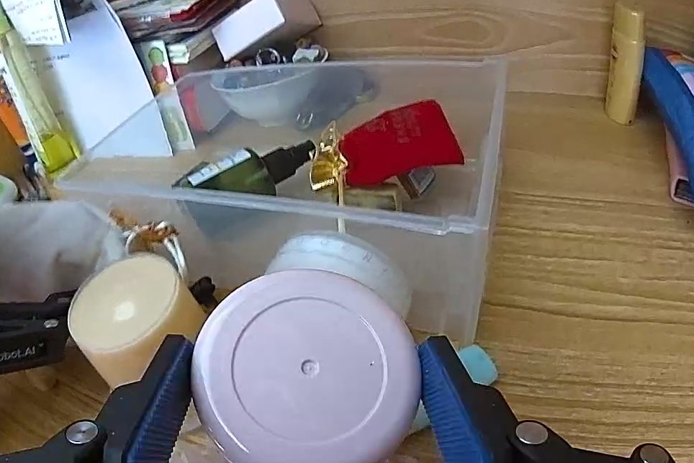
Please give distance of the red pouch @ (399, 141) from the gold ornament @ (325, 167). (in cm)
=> The distance is about 4.6 cm.
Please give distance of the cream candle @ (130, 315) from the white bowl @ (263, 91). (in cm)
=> The distance is about 23.3 cm.
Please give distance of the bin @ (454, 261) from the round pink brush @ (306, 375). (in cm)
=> The distance is about 8.2 cm.
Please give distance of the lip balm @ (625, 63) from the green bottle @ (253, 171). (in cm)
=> The distance is about 30.1 cm.
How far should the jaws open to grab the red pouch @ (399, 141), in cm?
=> roughly 6.4 cm
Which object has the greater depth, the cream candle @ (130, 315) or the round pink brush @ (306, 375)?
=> The farther one is the cream candle.
